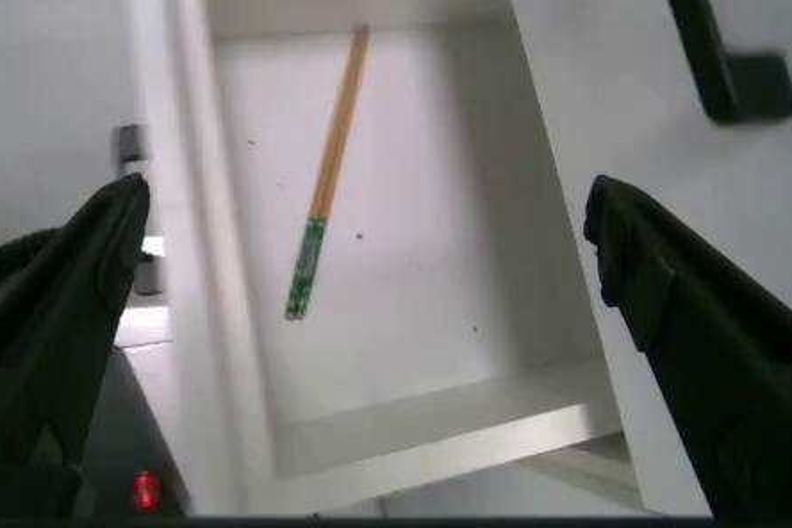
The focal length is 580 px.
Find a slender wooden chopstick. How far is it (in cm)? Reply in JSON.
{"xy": [352, 81], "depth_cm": 43.5}
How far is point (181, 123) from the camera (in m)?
0.252
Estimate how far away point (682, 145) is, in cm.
20.0
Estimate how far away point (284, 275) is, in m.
0.413
